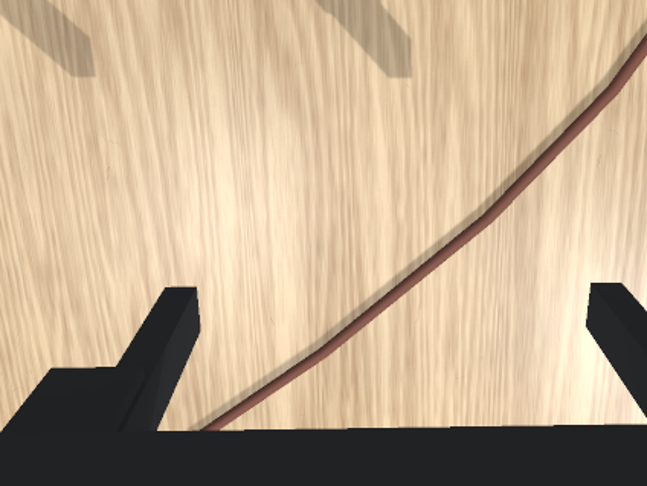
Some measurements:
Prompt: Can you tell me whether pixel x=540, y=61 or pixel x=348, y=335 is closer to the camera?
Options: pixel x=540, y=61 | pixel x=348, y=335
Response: pixel x=540, y=61

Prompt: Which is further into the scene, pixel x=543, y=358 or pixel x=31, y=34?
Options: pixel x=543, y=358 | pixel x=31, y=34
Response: pixel x=543, y=358

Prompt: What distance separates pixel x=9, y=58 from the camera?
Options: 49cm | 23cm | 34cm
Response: 23cm

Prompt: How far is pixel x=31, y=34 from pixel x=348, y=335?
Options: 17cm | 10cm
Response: 17cm

